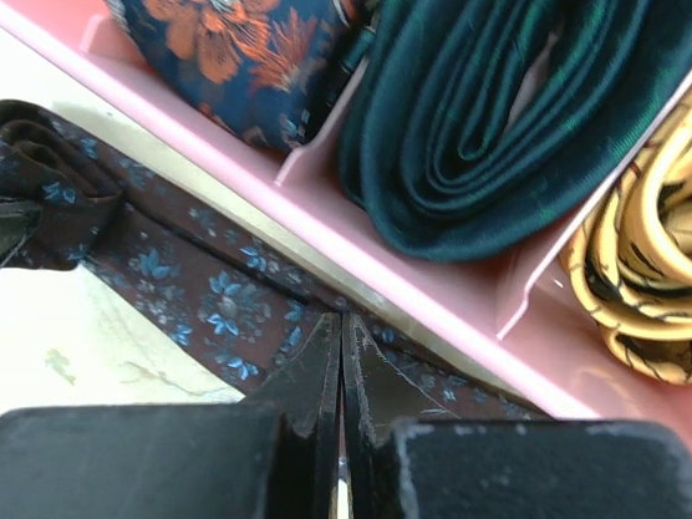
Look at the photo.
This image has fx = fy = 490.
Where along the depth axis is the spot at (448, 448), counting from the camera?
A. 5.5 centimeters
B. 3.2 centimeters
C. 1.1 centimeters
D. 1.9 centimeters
B.
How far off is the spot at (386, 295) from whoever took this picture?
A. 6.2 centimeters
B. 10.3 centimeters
B.
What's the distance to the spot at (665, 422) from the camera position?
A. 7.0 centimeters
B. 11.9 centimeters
B.
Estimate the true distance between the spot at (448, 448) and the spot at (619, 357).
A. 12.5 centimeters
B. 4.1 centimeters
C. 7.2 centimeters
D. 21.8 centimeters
A.
